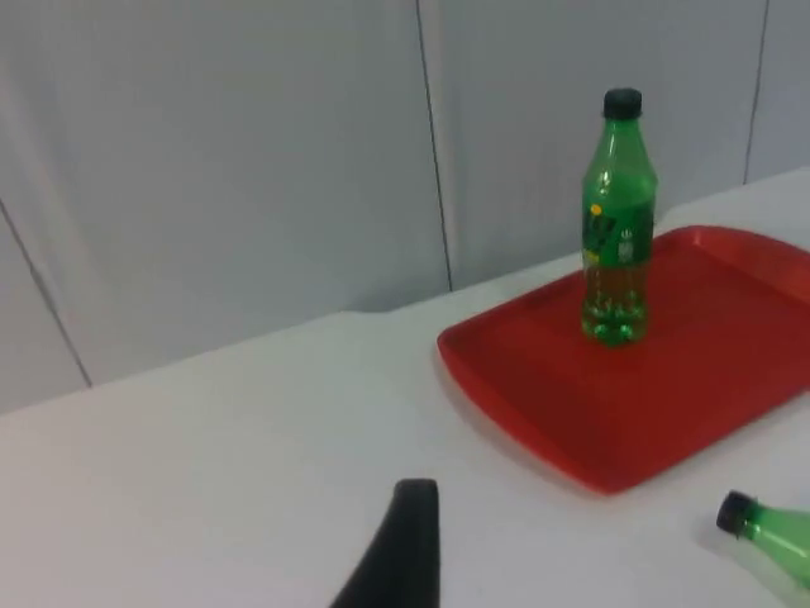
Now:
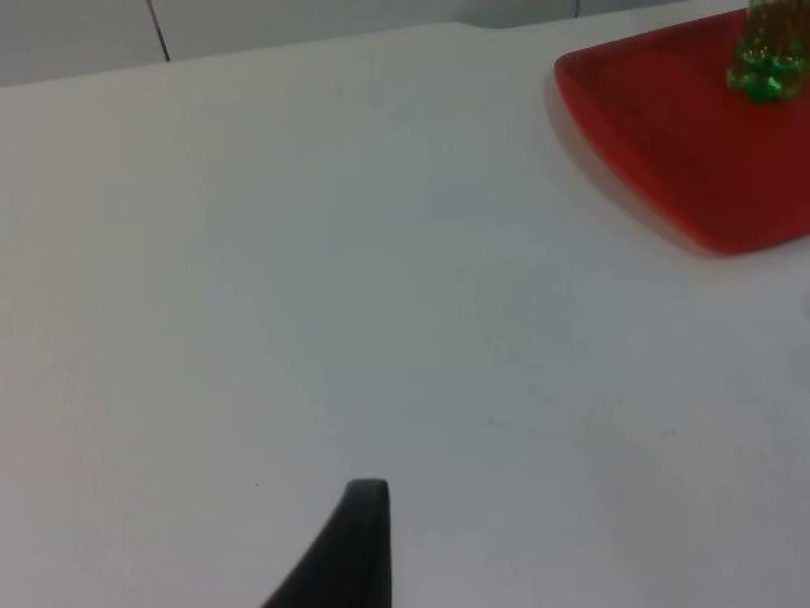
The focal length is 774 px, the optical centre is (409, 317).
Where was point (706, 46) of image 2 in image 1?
[561, 303]
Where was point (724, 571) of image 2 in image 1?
out of view
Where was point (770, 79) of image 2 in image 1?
[621, 326]
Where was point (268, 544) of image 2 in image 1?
out of view
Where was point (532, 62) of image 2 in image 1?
[418, 338]
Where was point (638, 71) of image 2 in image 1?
[509, 334]
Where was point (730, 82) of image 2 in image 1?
[587, 333]
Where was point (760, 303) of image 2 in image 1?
[650, 539]
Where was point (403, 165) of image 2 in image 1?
[316, 453]
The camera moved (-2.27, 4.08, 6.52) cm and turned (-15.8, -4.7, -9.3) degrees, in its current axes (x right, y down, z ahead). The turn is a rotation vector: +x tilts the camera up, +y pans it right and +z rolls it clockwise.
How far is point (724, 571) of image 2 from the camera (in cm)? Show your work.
Same point in image 1: out of view, so can't triangulate
Estimated depth ≈ 38.9 cm
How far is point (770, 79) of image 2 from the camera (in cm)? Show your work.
Same point in image 1: (621, 326)
Lens distortion: small
Without the rotation = (621, 326) rotated by (15.8, 4.7, 9.3) degrees = (712, 148)
Shift in y = 148 - 79 = 69 px
Pixels from centre = 148 - 317 = -169 px
Depth = (focal length * move down - pixels from centre * move ahead) / shift = (774 * 4.08 - (-169) * 6.52) / 69 = (3157.92 - (-1101.88)) / 69 = 4259.8 / 69 = 61.7 cm
